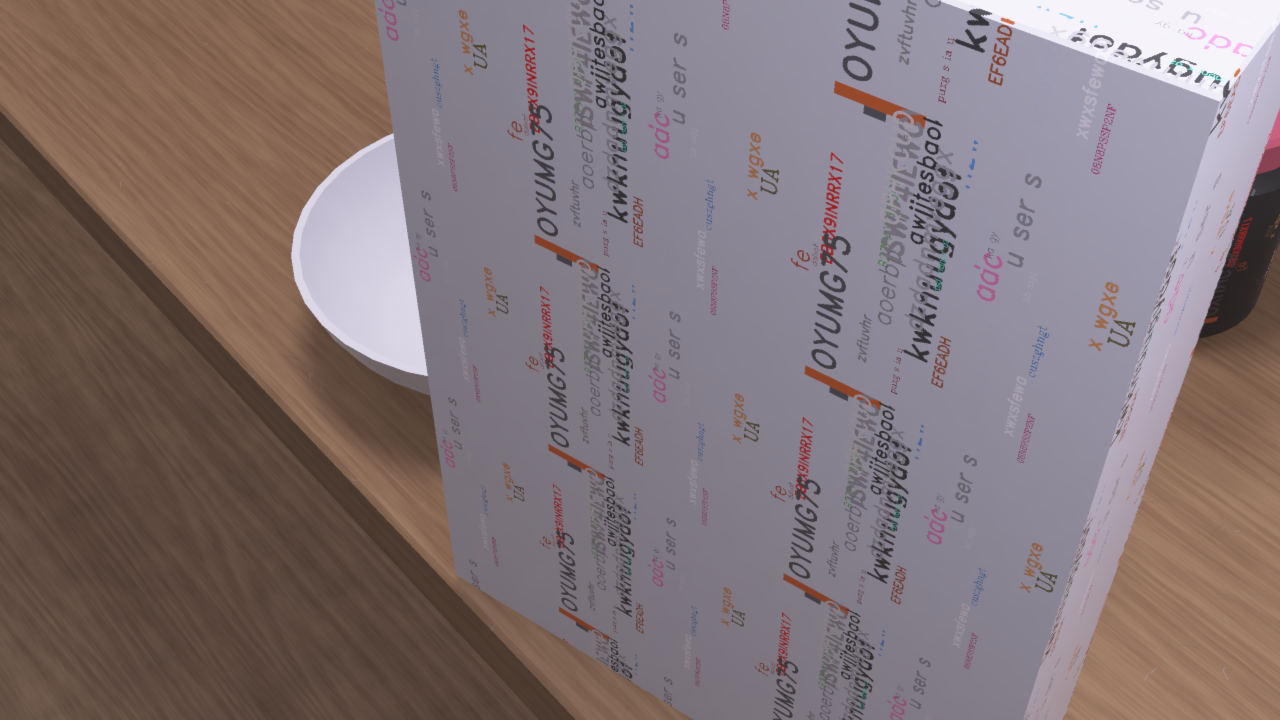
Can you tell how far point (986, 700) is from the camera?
Looks like 40.0cm.

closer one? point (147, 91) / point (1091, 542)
Point (1091, 542) is in front.

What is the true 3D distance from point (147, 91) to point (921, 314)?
I'd say 51.2cm.

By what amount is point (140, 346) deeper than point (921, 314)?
Around 155.9cm deeper.

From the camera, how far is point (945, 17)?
Depth: 28.3cm.

